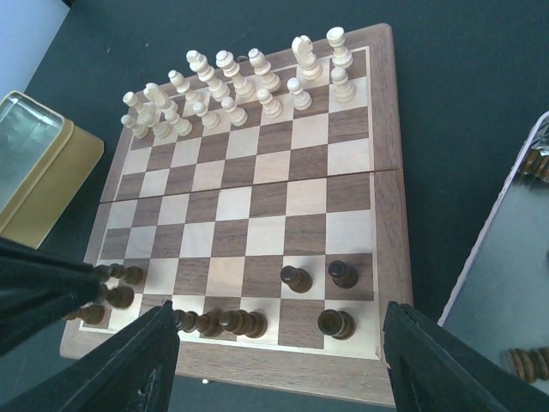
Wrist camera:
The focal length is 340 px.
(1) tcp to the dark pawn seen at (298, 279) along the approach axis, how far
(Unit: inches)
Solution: Along the tool axis, the dark pawn seen at (298, 279) sits beyond the tool tip by 3.7 inches.
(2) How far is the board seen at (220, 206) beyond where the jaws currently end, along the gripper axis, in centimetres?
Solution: Counting only the direction the gripper points, the board seen at (220, 206) is ahead of the jaw tips by 17.7 centimetres.
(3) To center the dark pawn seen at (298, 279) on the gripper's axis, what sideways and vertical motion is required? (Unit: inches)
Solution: In the gripper's frame, pointing the fingers straight at the dark pawn seen at (298, 279) calls for a shift of 0.5 inches right and 2.3 inches down.
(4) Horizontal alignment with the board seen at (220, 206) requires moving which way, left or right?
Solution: In this image, the board seen at (220, 206) sits on the gripper's left.
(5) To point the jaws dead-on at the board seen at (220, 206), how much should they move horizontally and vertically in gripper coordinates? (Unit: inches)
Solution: To center the board seen at (220, 206) on the tool axis, the gripper moves 1.9 inches left and 1.9 inches down.
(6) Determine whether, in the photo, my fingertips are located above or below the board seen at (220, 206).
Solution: In the photo, the fingertips are below the board seen at (220, 206).
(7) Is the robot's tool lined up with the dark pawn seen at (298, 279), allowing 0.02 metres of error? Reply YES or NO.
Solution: NO
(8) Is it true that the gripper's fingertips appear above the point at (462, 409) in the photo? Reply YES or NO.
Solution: YES.
